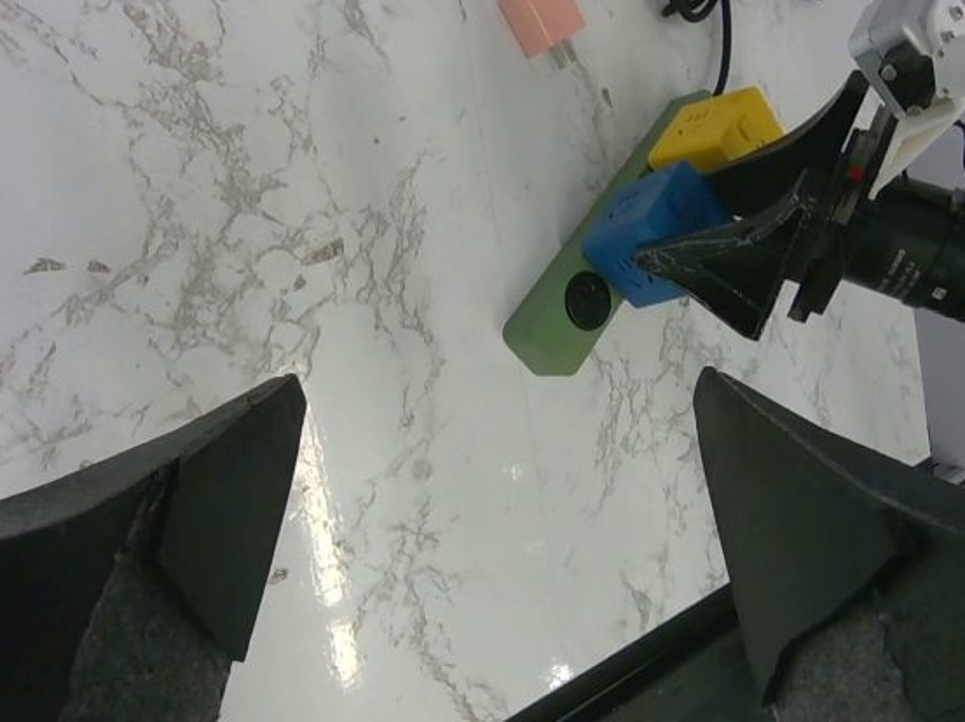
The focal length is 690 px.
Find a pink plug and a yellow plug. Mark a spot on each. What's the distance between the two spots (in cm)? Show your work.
Pink plug: at (541, 11), depth ≈ 42.2 cm
Yellow plug: at (716, 129), depth ≈ 42.7 cm
Gap across the image ≈ 13.1 cm
Depth gap = 42.7 - 42.2 = 0.5 cm
Distance = sqrt(gap across the image^2 + depth gap^2) = sqrt(13.1^2 + 0.5^2) = 13.1 cm
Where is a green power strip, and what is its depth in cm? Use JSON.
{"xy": [554, 330], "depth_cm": 41.3}
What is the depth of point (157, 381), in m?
0.32
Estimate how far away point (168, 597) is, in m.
0.09
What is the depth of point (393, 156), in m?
0.39
